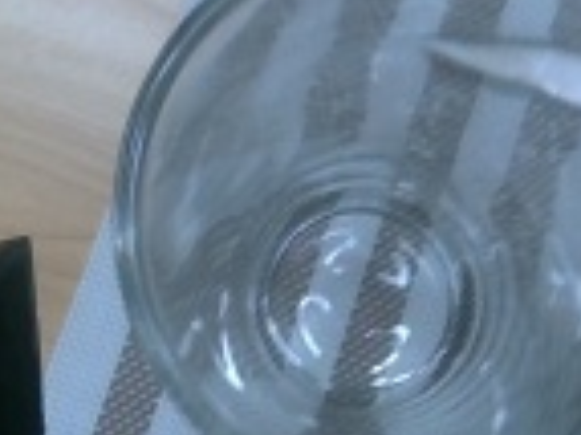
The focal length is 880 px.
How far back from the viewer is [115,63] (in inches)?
8.14

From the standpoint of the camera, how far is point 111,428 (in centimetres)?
19.1

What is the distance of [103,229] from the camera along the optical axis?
200mm

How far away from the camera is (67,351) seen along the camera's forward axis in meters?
0.19

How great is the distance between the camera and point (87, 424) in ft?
0.63

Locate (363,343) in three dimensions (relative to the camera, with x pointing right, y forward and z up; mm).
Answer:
(15, 180, -26)

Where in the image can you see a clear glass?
(424, 225)

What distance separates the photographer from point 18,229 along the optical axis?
20.0cm

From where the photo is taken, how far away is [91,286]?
0.644 ft

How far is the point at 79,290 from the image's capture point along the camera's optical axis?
0.20 m
